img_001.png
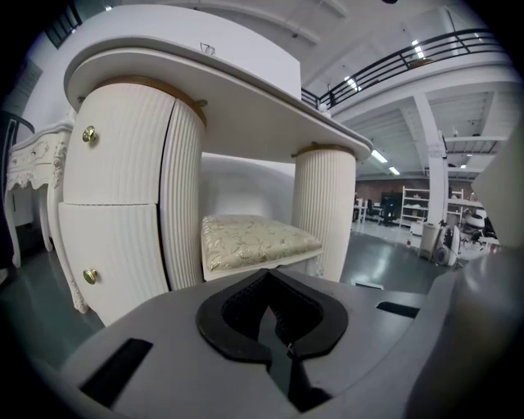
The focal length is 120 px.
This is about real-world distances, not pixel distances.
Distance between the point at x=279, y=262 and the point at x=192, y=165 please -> About 292 millimetres, straight-line.
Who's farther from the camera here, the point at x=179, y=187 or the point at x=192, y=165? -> The farther one is the point at x=192, y=165.
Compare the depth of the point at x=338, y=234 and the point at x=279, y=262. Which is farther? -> The point at x=338, y=234.
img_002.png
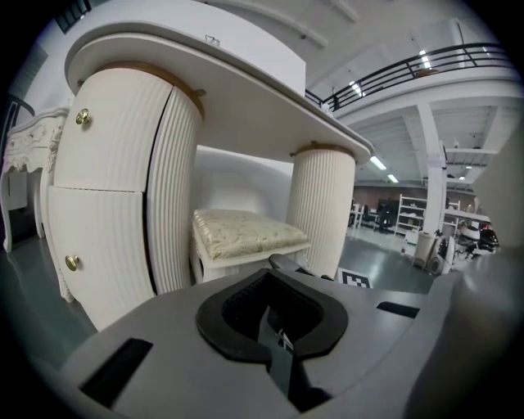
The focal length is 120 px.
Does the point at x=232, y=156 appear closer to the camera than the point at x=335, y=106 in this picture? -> yes
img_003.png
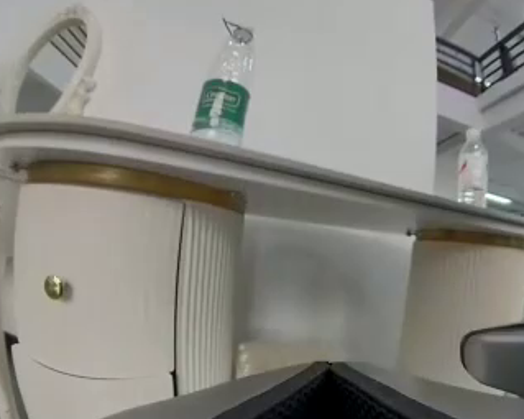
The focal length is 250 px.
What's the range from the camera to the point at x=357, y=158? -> Maybe 805 millimetres.
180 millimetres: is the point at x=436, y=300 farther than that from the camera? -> yes
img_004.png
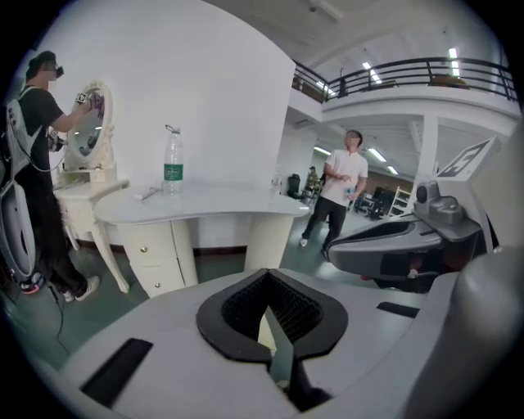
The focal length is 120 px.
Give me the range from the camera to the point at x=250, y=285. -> It's about 79 millimetres away.
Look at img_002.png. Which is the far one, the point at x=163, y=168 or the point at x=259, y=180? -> The more distant is the point at x=259, y=180.
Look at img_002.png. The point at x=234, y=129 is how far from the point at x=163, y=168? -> Just about 292 millimetres.
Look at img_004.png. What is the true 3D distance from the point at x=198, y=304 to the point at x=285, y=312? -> Roughly 61 millimetres.
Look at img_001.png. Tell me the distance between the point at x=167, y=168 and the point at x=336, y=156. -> It's about 522 millimetres.
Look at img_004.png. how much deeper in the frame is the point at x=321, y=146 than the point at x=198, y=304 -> Roughly 3593 millimetres farther from the camera.
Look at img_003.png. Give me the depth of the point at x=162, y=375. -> Estimated at 276 millimetres.
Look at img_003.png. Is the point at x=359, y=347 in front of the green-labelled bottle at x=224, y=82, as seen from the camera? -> no
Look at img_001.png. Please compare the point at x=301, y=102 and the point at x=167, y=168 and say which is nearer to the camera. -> The point at x=167, y=168, I think.
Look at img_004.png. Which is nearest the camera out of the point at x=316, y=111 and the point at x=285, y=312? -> The point at x=285, y=312 is closest.
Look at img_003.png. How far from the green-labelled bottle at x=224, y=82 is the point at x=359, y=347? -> About 892 millimetres, straight-line.
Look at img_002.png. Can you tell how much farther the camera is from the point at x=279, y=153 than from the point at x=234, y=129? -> Around 186 millimetres, I think.
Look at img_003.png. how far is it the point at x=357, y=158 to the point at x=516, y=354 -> That's roughly 826 millimetres.
